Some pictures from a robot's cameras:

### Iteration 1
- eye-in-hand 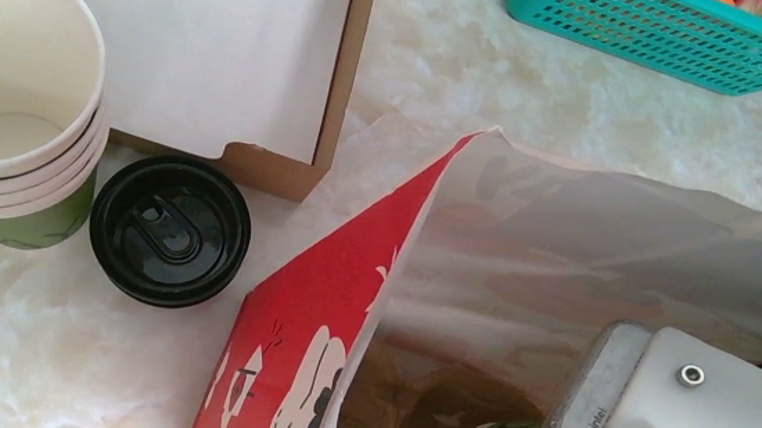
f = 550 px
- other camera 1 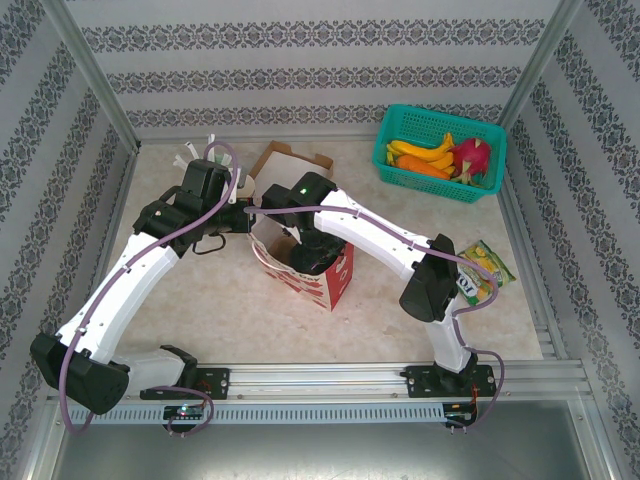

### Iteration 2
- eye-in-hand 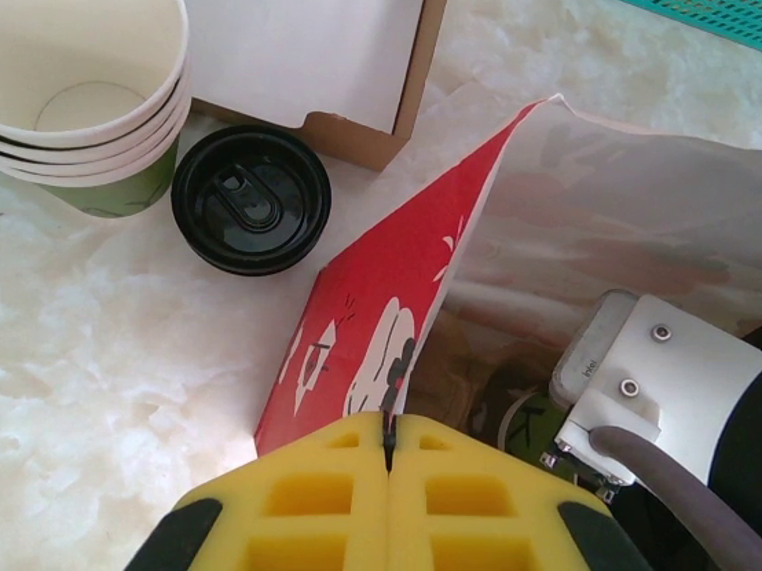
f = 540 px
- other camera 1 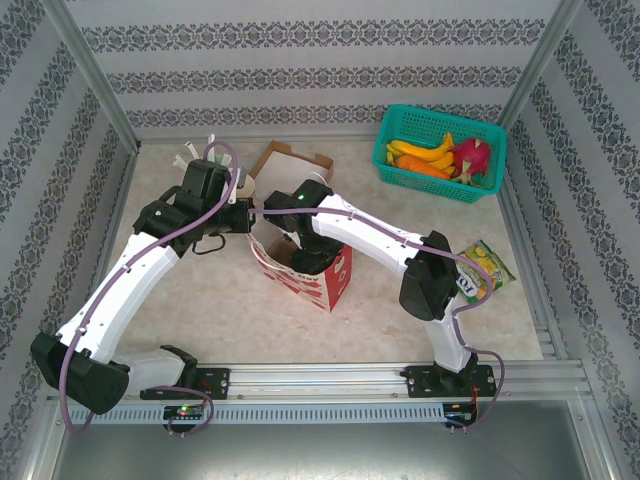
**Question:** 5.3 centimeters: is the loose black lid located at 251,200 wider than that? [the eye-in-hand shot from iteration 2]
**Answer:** Yes.

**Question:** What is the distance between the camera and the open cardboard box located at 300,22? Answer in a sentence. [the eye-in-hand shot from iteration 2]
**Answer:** Looking through the camera, the open cardboard box located at 300,22 is about 37.1 centimeters away.

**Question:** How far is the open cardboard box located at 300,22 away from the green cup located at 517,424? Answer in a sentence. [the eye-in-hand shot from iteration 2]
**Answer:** The direct distance between the open cardboard box located at 300,22 and the green cup located at 517,424 works out to 29.4 centimeters.

